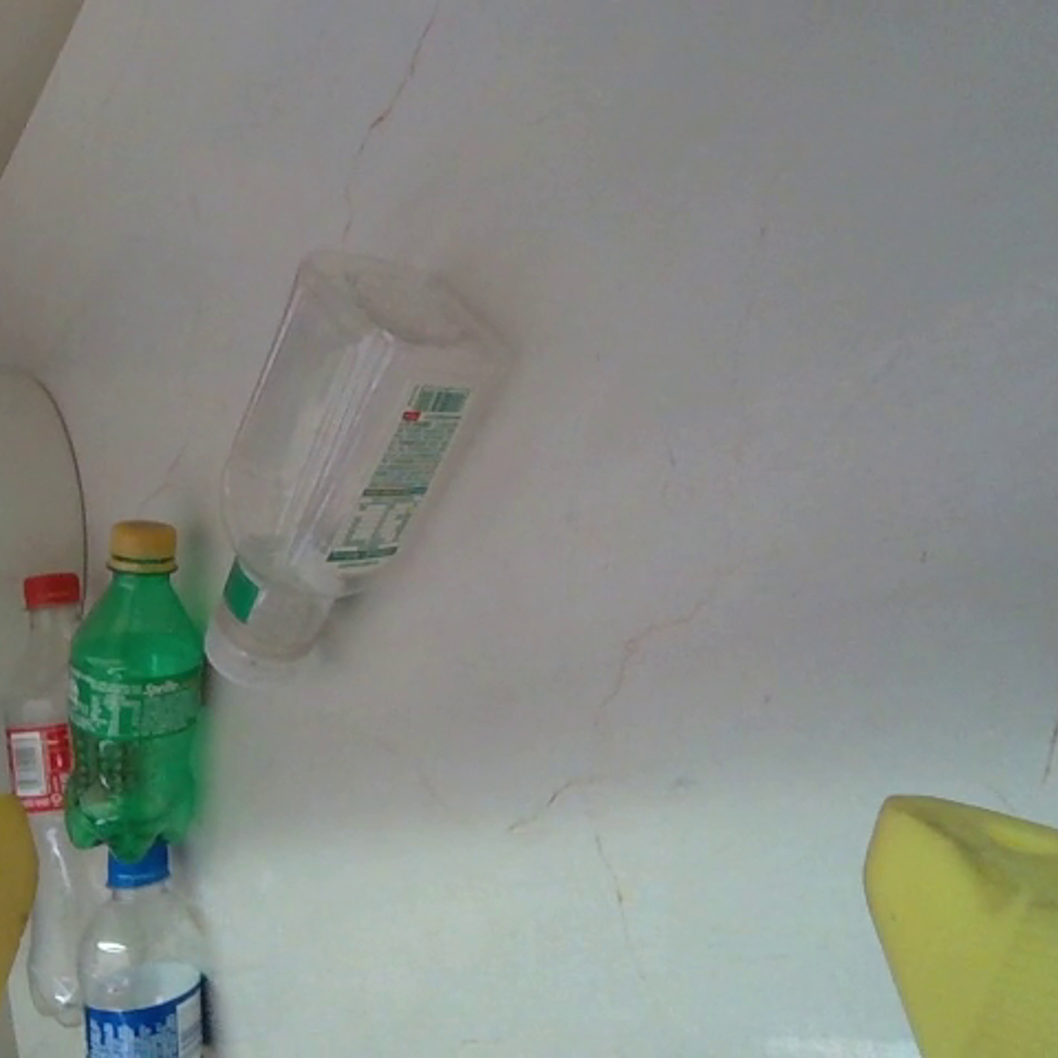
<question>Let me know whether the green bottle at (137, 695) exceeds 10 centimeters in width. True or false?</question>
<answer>false</answer>
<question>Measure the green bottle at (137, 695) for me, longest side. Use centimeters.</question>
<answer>about 17.3 centimeters</answer>
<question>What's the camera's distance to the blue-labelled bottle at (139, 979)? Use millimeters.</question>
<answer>about 424 millimeters</answer>
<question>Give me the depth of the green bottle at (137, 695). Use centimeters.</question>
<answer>about 40.5 centimeters</answer>
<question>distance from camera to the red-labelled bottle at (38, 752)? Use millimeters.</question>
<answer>about 459 millimeters</answer>
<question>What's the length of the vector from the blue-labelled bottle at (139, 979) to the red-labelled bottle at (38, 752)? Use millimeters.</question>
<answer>about 127 millimeters</answer>
